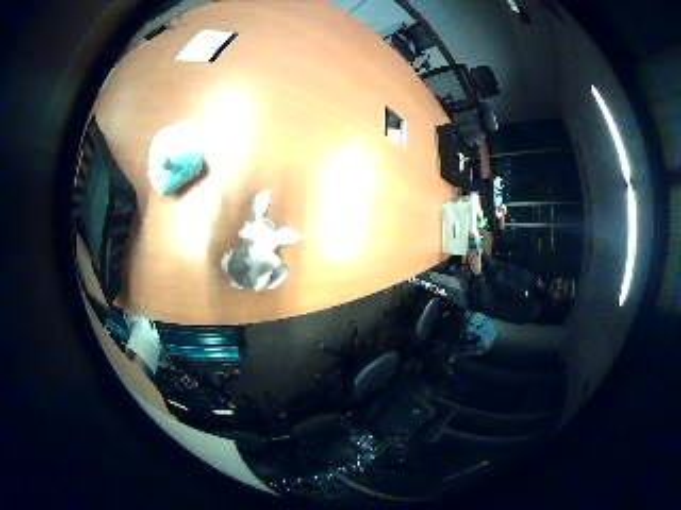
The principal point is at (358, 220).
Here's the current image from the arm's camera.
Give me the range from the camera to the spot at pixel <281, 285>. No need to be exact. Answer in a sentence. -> The spot at pixel <281, 285> has a depth from the camera of 35 cm.
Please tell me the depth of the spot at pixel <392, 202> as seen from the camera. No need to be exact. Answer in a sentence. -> The estimated depth of the spot at pixel <392, 202> from the camera is 63 cm.
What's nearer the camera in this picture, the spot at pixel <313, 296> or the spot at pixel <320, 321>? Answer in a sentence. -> Comparing the spot at pixel <313, 296> and the spot at pixel <320, 321>, the smaller distance from the camera belongs to the spot at pixel <313, 296>.
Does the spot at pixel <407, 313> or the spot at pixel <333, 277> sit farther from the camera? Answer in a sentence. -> Of the pair the spot at pixel <407, 313> and the spot at pixel <333, 277>, the one farther out is the spot at pixel <407, 313>.
